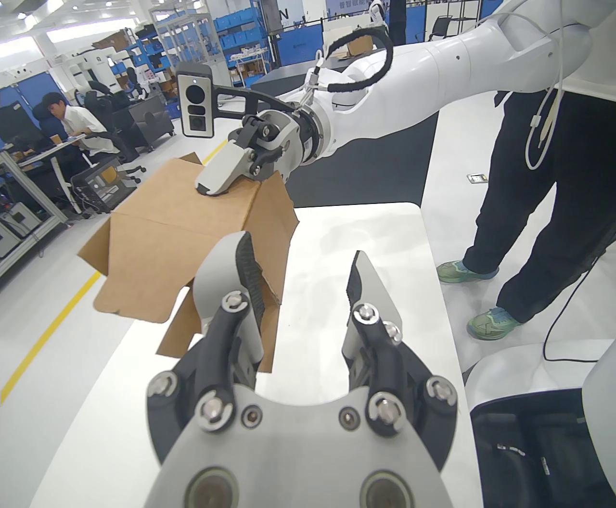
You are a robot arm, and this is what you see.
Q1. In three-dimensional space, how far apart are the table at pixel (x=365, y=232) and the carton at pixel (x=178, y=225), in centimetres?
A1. 43.3

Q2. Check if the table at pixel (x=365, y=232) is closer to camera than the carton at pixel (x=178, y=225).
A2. No.

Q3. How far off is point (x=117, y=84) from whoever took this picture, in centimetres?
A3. 318.1

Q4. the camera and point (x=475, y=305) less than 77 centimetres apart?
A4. No.

